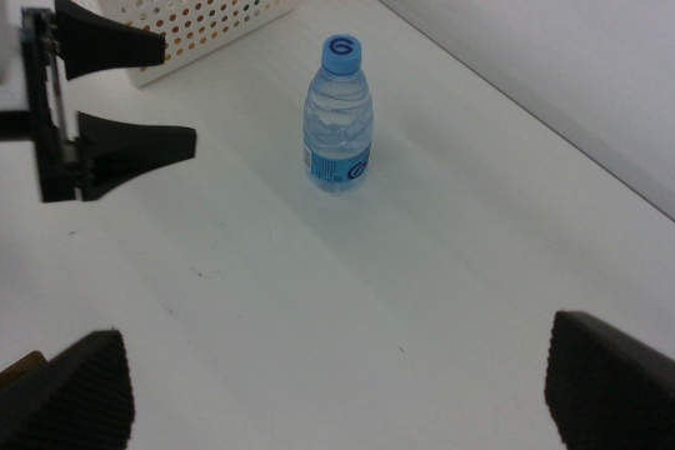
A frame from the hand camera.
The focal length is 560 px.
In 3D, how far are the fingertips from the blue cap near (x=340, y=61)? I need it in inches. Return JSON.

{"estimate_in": 14.5}

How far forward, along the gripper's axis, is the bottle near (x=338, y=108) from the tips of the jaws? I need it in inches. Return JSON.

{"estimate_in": 15.4}

